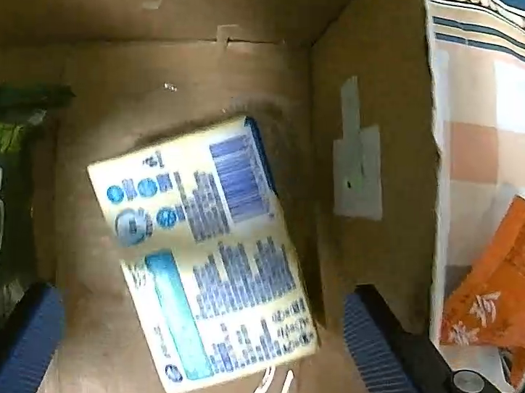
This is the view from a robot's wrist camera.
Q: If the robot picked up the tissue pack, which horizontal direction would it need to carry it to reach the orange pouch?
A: Right.
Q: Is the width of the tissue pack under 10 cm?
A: Yes.
